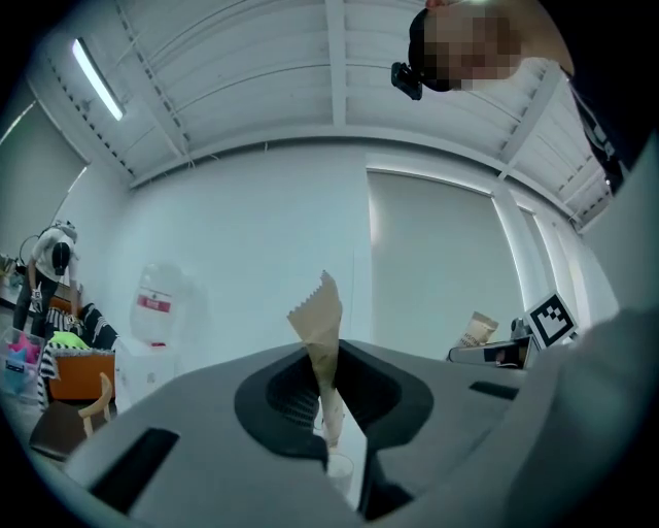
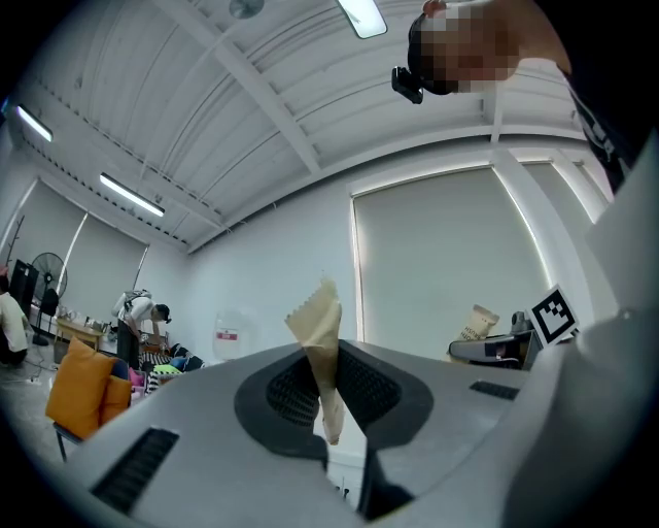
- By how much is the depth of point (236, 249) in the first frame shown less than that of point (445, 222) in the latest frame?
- 0.214 meters
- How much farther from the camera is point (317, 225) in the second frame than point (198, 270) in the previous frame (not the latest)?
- 0.664 meters
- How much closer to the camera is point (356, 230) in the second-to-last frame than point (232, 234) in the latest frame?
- 1.533 meters
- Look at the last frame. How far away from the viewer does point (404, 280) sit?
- 1.114 meters
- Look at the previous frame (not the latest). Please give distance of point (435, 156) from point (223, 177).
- 2.232 meters
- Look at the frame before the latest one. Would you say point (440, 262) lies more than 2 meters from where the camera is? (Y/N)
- N
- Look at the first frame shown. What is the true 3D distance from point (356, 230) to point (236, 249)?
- 0.763 meters
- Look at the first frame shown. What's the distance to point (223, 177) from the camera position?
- 1.260 meters
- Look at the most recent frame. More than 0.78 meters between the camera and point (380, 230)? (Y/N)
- Y
